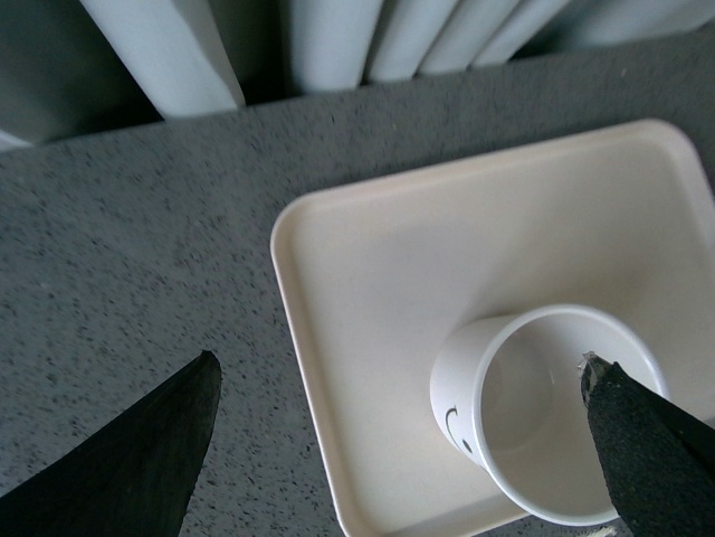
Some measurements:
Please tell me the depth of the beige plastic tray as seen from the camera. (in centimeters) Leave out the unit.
28.9

